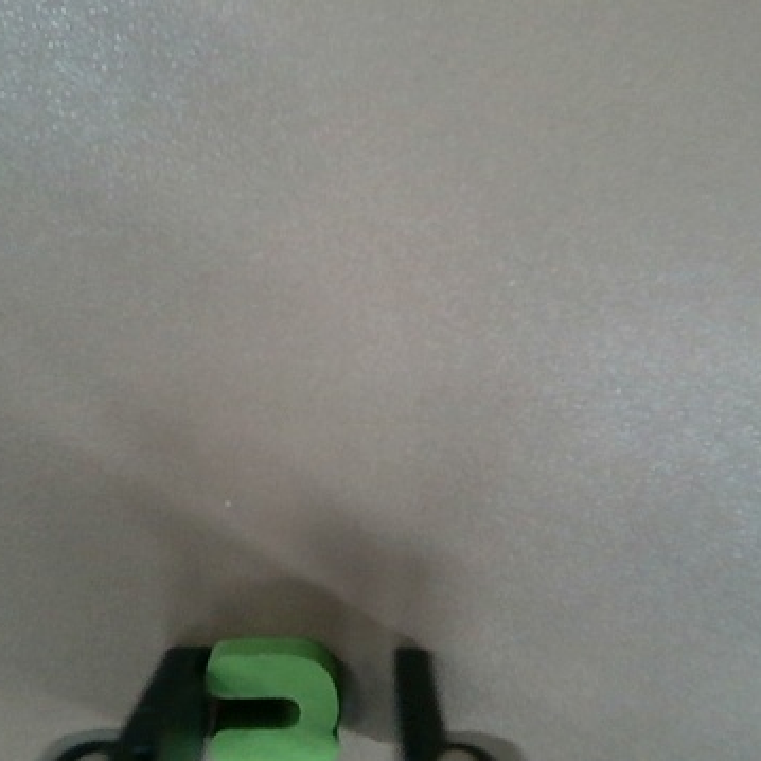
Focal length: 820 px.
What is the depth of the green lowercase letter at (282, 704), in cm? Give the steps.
True span: about 2.5 cm
Opposite edges: (213, 704), (340, 704)
Apparent span = 340 - 213 = 127 px
Depth = focal length * true span / apparent span = 820 * 2.5 / 127 = 16.1 cm
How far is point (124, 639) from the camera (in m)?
0.15
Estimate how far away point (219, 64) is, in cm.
13.7
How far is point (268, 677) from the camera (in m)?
0.15
